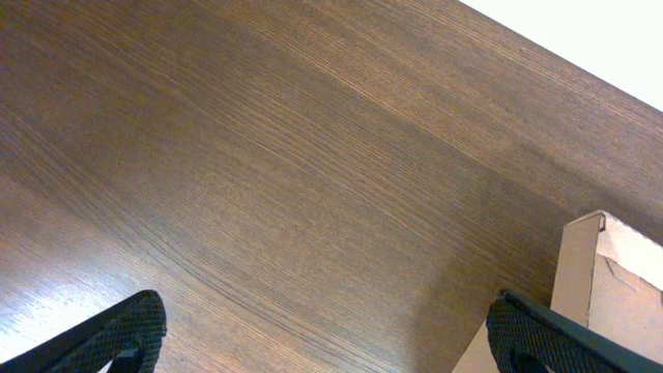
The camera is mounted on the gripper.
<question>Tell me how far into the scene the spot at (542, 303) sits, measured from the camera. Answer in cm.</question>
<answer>The depth is 36.6 centimetres.</answer>
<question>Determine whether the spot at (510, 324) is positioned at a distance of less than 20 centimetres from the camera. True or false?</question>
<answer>true</answer>
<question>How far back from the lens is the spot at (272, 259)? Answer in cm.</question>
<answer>Looks like 36.7 centimetres.</answer>
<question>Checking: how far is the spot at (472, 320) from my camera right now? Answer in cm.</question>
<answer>It's roughly 36.5 centimetres from the lens.</answer>
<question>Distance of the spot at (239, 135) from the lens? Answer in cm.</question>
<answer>37.3 centimetres or so.</answer>
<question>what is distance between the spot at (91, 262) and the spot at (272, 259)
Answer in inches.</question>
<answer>It comes to 7.9 inches.</answer>
